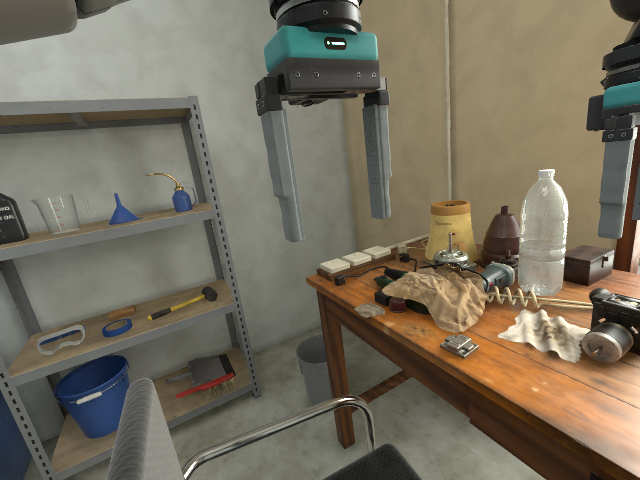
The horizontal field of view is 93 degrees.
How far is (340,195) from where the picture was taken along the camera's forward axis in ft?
7.083

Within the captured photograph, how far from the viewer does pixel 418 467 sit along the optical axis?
1175 mm

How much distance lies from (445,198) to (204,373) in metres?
1.610

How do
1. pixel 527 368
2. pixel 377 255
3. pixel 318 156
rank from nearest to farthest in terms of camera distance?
pixel 527 368 → pixel 377 255 → pixel 318 156

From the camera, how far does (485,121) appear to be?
125.1 cm

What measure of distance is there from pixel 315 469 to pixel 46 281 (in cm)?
147.5

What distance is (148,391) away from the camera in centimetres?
47.9

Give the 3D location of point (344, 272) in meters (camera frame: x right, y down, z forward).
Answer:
(0.089, 0.118, 1.109)

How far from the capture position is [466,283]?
798mm

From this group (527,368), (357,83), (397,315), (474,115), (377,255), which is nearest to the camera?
(357,83)

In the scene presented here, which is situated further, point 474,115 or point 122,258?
point 122,258

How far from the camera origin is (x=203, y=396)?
155.6cm

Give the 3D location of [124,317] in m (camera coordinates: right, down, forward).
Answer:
(-0.953, 0.378, 1.488)

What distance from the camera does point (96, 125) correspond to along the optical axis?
142.6cm

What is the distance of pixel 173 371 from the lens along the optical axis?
1792 millimetres

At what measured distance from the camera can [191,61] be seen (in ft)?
5.175

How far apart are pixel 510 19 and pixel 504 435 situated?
1307 millimetres

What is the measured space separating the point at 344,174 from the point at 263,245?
2.478 ft

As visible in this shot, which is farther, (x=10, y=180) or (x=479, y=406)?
(x=10, y=180)

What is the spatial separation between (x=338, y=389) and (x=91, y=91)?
1.709 meters

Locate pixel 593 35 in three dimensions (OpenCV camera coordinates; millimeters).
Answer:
(819, -612, 914)

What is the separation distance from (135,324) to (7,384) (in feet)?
1.422
